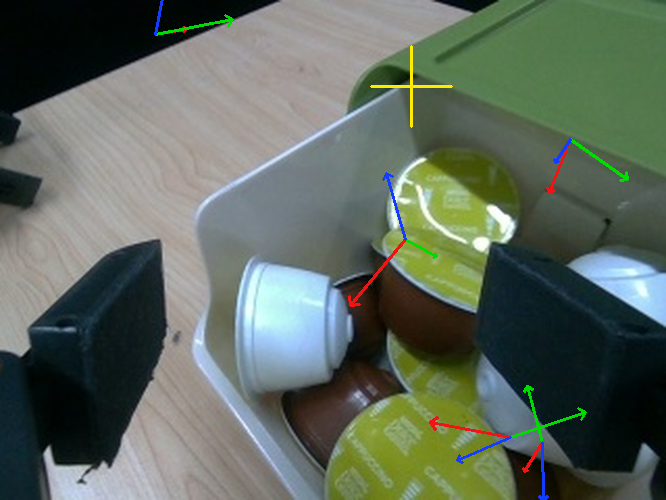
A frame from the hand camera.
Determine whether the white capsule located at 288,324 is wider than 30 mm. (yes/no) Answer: yes
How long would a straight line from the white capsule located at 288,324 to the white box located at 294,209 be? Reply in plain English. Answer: Around 44 mm.
